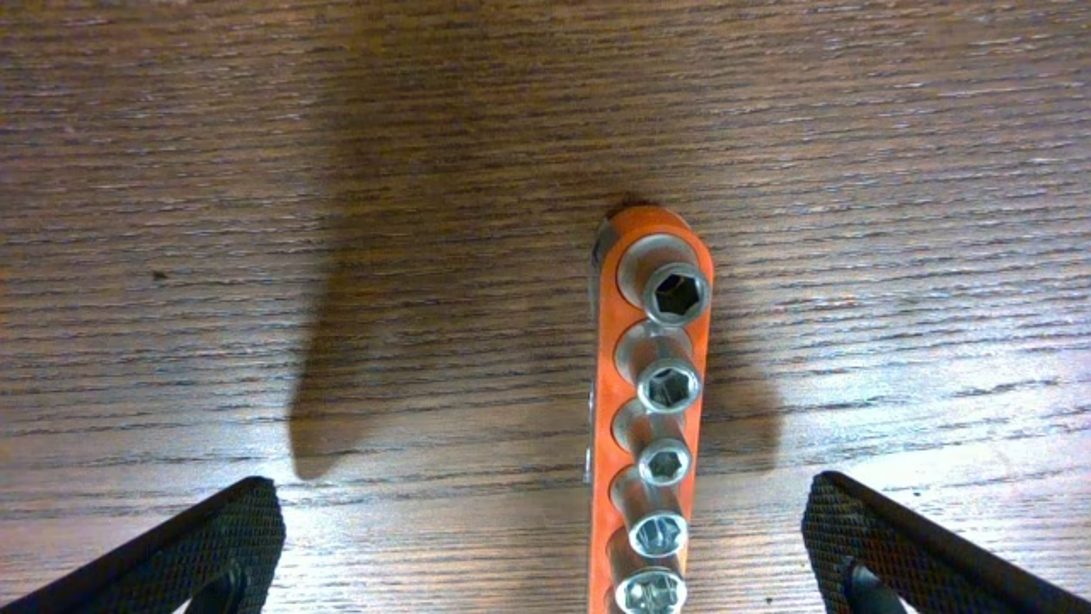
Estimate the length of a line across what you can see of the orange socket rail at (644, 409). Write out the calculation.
Real size ≈ 1.6 cm
Opposite edges: (593, 409), (700, 411)
Size in pixels = √((700 − 593)² + (411 − 409)²) = 107 px
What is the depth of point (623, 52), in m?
0.08
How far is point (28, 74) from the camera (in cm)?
7.8
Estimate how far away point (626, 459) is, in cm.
8.8
